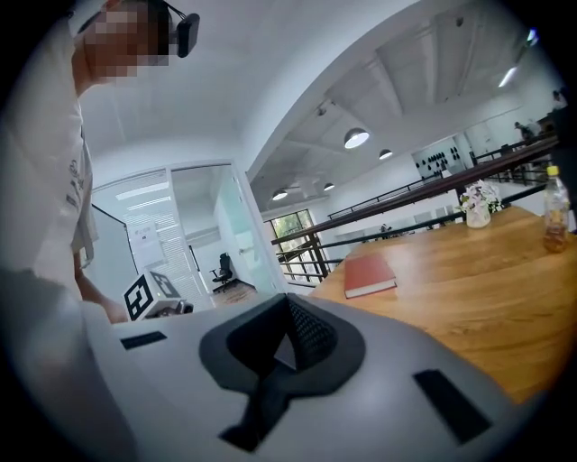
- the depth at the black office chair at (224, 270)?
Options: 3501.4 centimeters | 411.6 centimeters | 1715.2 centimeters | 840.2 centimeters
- 411.6 centimeters
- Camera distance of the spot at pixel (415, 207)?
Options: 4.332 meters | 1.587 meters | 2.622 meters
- 4.332 meters
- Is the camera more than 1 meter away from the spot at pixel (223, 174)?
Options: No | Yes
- Yes
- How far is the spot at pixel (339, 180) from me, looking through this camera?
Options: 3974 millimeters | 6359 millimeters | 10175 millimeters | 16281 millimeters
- 6359 millimeters
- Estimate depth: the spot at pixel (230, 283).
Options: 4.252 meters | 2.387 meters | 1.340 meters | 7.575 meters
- 4.252 meters
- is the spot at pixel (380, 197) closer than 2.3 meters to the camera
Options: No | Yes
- No
